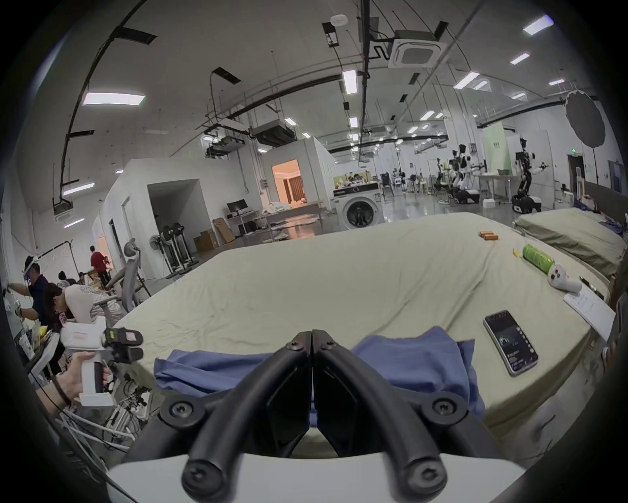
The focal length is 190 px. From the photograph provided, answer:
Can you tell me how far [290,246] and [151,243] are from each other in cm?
431.1

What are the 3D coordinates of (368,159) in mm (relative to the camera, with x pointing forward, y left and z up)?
(7349, -2367, 4050)

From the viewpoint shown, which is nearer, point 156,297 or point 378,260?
point 378,260

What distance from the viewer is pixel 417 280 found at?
489mm

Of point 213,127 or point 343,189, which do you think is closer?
point 343,189

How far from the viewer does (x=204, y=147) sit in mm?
5555

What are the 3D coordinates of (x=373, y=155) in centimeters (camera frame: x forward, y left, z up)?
(722.6, -257.9, 426.0)

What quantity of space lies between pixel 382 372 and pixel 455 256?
1.716 feet

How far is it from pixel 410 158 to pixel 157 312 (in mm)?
9166

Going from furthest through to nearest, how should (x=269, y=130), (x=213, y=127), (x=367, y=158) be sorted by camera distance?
(x=367, y=158)
(x=269, y=130)
(x=213, y=127)

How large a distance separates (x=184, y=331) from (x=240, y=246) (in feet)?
15.212

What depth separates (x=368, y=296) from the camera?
49.3 centimetres

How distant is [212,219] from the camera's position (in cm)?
542.4

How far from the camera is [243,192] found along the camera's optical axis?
691.4 cm

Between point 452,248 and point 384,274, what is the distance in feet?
1.100

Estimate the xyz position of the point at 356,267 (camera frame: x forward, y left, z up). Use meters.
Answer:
(0.680, -0.155, -0.056)

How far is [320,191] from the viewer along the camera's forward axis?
279.30 inches

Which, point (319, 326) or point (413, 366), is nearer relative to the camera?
point (413, 366)

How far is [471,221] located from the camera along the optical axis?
2.731 feet

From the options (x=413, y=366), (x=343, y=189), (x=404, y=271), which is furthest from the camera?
(x=343, y=189)

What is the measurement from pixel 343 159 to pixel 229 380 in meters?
8.661

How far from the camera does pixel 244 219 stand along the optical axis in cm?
649.8

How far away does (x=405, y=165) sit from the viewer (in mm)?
7053
